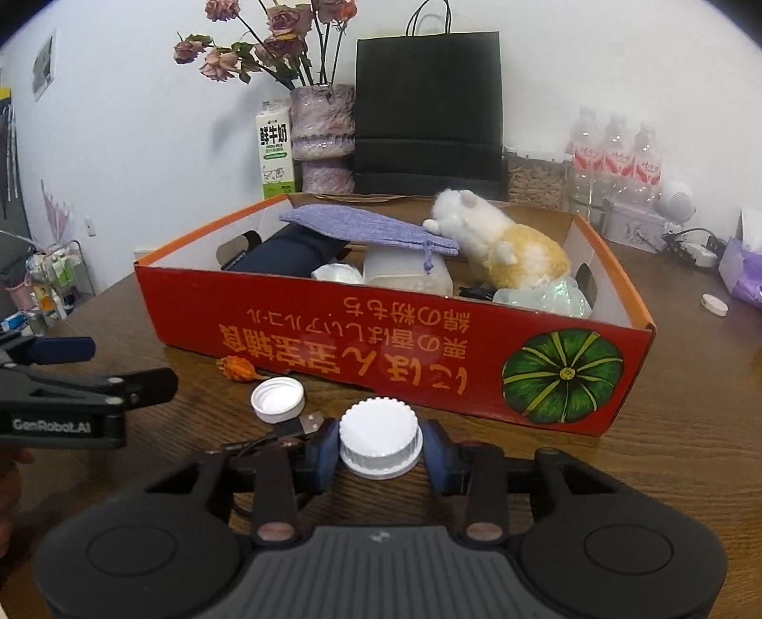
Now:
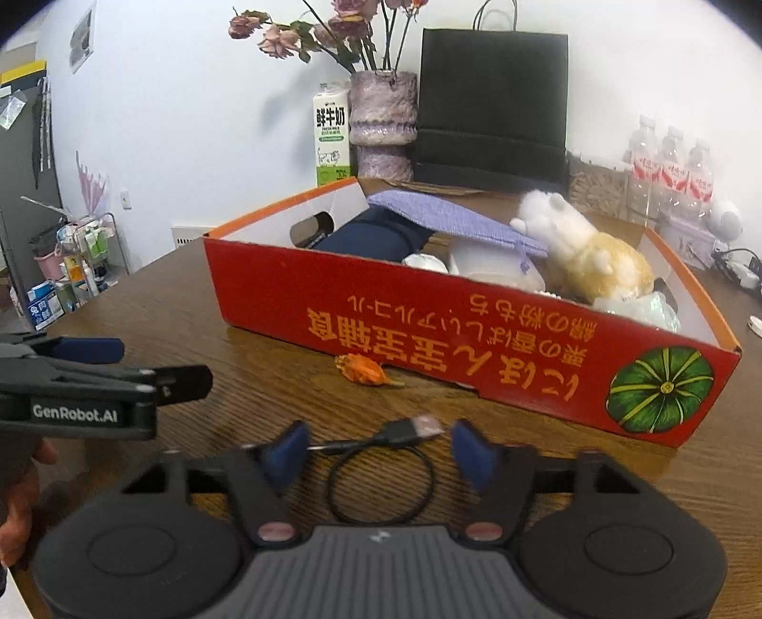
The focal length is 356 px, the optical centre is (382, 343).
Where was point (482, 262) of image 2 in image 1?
[387, 265]
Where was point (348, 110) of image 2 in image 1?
[290, 126]
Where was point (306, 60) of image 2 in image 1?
[246, 80]
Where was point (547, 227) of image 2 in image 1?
[459, 225]
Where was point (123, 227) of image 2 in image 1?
[89, 254]
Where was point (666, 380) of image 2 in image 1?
[563, 365]
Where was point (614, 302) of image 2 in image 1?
[520, 291]
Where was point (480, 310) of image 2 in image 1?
[355, 312]
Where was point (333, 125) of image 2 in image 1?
[276, 142]
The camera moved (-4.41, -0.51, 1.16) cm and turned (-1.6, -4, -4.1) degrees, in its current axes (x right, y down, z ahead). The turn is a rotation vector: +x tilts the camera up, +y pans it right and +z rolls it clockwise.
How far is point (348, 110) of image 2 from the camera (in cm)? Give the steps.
Same point in image 1: (290, 126)
Lens distortion: too large to triangulate
Depth by eye ≈ 57.8 cm
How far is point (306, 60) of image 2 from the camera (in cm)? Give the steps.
Same point in image 1: (246, 80)
Lens distortion: too large to triangulate
Depth by eye ≈ 47.7 cm
